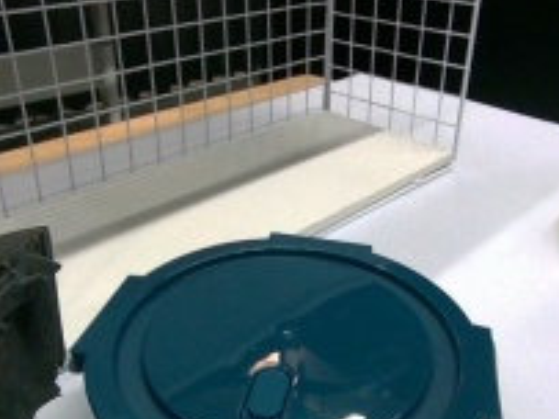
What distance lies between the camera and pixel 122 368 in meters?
0.213

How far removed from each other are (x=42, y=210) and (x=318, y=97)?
0.360m

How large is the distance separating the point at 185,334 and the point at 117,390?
35 millimetres

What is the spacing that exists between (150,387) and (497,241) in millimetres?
299

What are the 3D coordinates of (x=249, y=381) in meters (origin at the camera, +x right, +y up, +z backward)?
(-0.010, -0.059, -0.203)

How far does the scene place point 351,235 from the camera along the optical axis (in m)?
0.426

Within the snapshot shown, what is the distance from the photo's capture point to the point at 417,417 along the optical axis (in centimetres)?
19.4

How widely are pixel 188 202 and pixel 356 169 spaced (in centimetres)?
14.3

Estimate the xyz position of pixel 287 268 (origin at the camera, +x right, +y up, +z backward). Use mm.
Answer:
(4, -26, -266)

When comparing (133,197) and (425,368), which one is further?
(133,197)

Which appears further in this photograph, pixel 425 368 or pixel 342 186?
pixel 342 186

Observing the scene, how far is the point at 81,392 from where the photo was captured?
0.290 metres

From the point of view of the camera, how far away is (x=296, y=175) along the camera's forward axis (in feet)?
1.579

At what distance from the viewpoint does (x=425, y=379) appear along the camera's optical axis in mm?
207

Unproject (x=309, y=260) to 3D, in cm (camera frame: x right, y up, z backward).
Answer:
(1.4, -2.4, -27.4)

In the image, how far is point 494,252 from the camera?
409 millimetres

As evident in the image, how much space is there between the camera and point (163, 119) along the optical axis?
61.5 centimetres

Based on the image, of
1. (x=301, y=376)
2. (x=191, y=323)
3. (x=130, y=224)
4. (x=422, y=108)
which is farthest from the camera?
(x=422, y=108)

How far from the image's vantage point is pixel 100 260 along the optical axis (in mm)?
368

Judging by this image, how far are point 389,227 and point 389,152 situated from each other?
10.7 cm

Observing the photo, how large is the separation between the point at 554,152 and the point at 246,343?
1.500 ft

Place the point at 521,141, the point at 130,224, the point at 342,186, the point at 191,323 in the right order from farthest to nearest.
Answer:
the point at 521,141 → the point at 342,186 → the point at 130,224 → the point at 191,323

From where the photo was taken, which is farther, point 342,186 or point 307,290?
point 342,186
